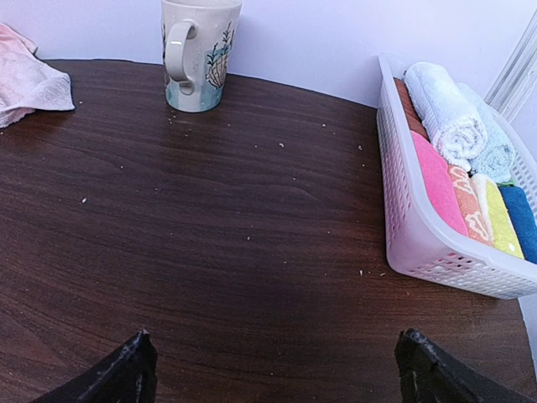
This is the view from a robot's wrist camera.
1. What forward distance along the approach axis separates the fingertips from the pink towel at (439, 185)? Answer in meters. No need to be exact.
0.15 meters from the fingertips.
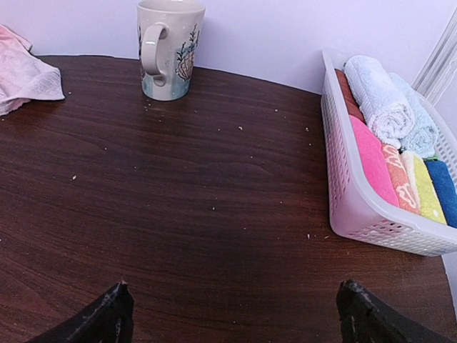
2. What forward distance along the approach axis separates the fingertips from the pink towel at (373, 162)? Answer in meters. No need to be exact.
0.15 meters from the fingertips.
